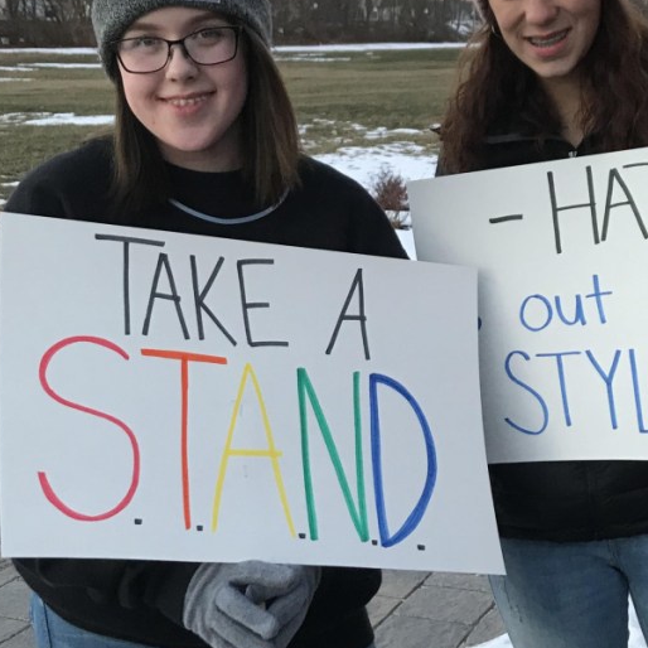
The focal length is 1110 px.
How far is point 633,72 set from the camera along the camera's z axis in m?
1.72

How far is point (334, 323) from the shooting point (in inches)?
66.4

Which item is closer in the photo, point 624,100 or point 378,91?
point 624,100

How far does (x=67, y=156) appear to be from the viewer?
1741mm

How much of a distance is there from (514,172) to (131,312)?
0.62m

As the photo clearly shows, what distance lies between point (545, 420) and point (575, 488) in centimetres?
12

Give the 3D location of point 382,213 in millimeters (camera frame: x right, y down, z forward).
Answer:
(98, -180, 1852)

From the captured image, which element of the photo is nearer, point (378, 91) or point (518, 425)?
point (518, 425)

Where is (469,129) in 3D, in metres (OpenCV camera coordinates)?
(0.24, -0.32, 1.83)

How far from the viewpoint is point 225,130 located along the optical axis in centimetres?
171

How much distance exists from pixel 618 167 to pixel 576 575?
0.65 m

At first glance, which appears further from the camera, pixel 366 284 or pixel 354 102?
pixel 354 102

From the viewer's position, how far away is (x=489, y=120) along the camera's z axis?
1840 mm

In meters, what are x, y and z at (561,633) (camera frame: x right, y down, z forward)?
(0.39, 0.51, 1.77)

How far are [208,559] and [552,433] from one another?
57cm

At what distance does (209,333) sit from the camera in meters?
1.66

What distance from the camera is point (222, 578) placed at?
5.10ft

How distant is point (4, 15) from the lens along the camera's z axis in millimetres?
46734

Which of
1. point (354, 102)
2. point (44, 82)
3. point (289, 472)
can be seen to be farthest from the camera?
point (44, 82)

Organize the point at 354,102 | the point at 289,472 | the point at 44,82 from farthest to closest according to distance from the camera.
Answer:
the point at 44,82 > the point at 354,102 > the point at 289,472

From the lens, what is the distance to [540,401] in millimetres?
1743

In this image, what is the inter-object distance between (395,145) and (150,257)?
17397 millimetres

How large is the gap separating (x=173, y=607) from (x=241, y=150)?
70 cm
